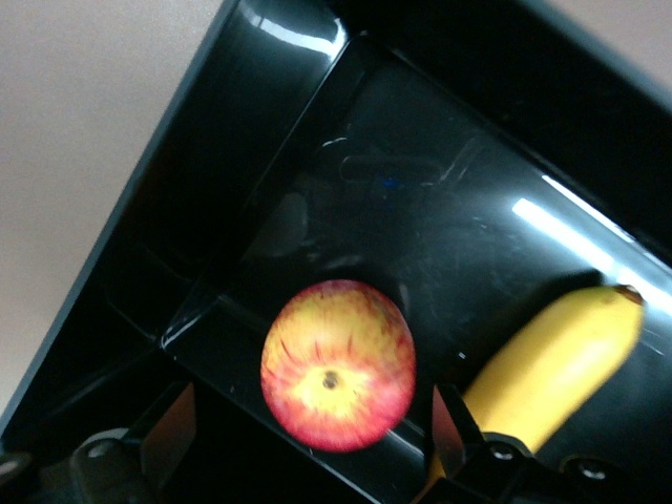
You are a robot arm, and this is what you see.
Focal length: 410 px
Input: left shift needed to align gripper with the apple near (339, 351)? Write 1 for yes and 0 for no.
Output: 0
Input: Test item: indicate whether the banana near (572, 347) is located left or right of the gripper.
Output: Right.
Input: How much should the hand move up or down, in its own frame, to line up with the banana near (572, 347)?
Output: Up: 2.0 cm.
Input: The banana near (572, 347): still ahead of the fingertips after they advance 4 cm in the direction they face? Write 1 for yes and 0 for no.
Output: 0
